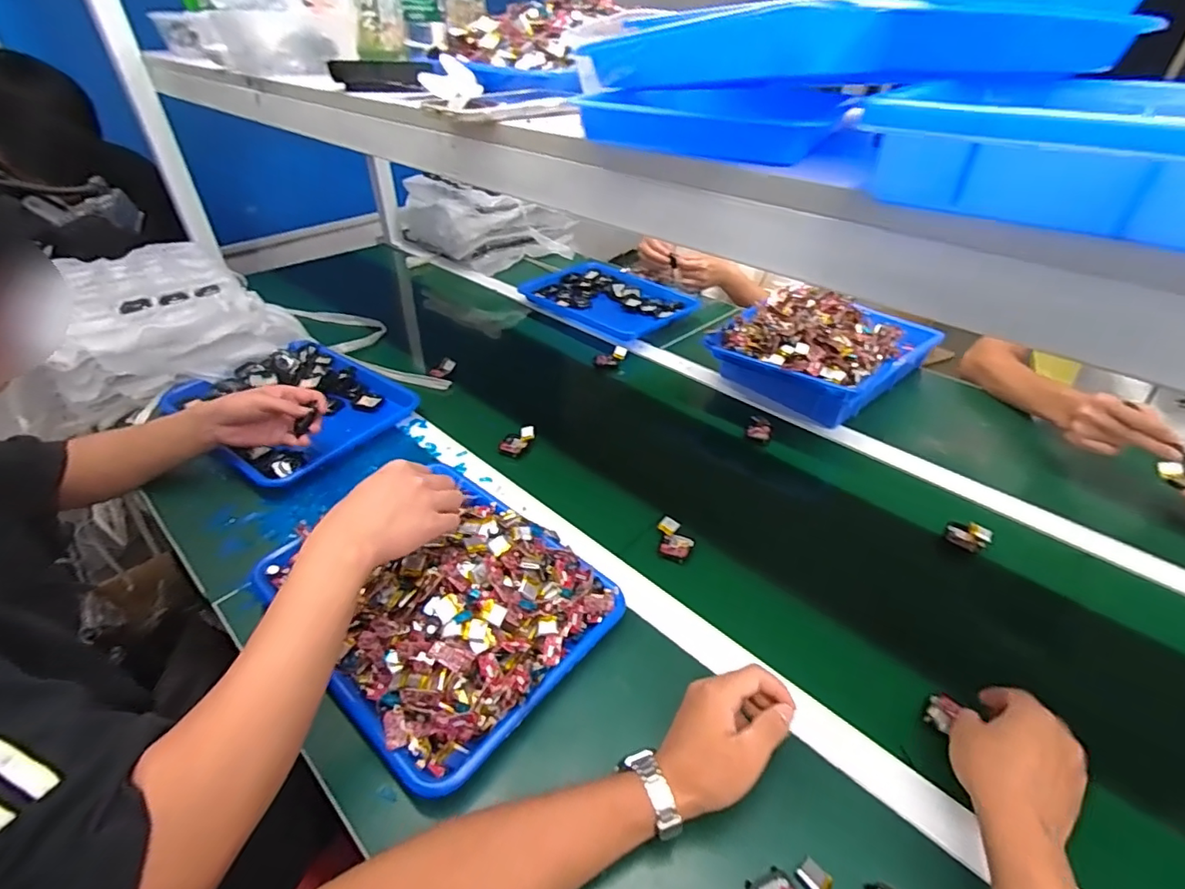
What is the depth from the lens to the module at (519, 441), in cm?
78.8
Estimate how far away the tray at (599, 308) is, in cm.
116.9
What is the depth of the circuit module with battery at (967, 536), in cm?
65.7
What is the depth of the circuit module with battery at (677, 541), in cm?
64.7
